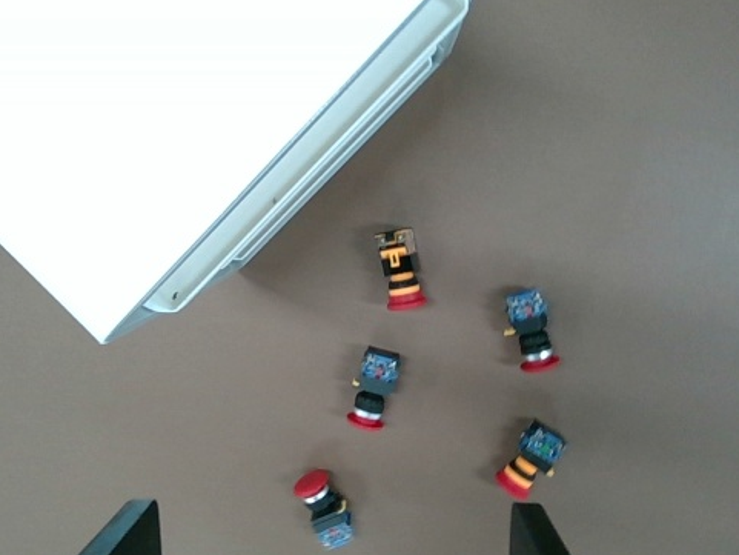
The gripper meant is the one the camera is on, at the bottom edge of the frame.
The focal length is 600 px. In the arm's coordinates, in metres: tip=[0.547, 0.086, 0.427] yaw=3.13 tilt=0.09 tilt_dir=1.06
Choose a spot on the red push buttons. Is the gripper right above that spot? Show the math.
Red push buttons: at (367, 389)
Spot straight below the gripper: (381, 300)
Gap right in the image ≈ -0.014 m
Gap up in the image ≈ -0.084 m
Image right, in the arm's axes = (cos(yaw), sin(yaw)) = (cos(3.13), sin(3.13)) = (-1.000, 0.012)
Image up, in the arm's axes = (-sin(yaw), cos(yaw)) = (-0.012, -1.000)
Move = gap right × image right + gap up × image up = -0.014 × (-1.000, 0.012) + (-0.084) × (-0.012, -1.000) = (0.015, 0.084) m
Goal = tip + move = (0.547, 0.086) + (0.015, 0.084) = (0.562, 0.170) m
Length of the move = √(0.015² + 0.084²) = 0.085 m
Lined up (within 0.02 m)? 0.085 ≥ 0.02, so no
